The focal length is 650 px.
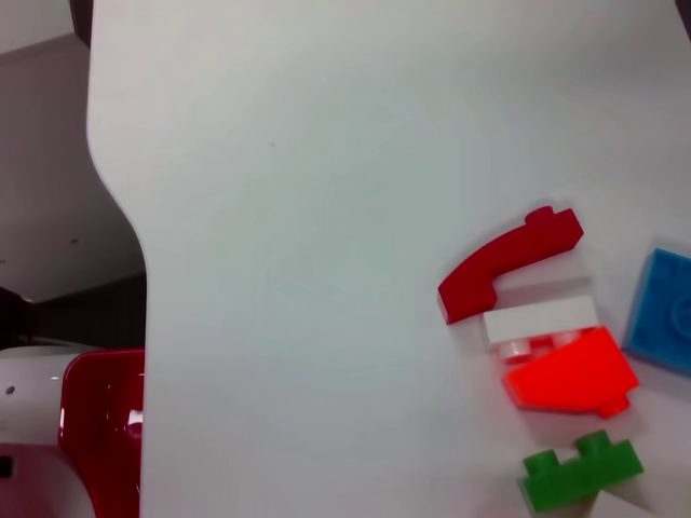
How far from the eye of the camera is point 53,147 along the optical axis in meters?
0.639

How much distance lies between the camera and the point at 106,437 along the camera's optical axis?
70.3cm

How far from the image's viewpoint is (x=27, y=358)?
2.485 ft

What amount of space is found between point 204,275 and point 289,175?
45 millimetres

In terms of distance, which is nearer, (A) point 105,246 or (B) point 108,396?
(B) point 108,396

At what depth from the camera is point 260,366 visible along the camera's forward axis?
0.690ft

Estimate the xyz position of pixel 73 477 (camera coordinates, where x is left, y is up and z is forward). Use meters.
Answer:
(0.261, -0.202, 0.620)

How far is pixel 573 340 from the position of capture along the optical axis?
190mm

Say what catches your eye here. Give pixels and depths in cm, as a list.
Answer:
- white block (540, 322): 19.2 cm
- blue block (666, 322): 19.2 cm
- green block (582, 471): 18.0 cm
- bright red block (571, 372): 18.7 cm
- curved dark red block (507, 262): 19.9 cm

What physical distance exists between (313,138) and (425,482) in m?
0.121

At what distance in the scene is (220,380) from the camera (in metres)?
0.210

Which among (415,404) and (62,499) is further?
(62,499)

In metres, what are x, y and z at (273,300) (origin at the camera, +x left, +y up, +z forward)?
(0.026, -0.013, 0.216)

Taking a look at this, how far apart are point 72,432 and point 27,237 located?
0.270 m

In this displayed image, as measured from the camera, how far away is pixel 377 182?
224 mm

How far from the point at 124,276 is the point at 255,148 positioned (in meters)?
0.811

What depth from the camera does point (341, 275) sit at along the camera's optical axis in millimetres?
216

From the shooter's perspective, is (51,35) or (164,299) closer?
(164,299)
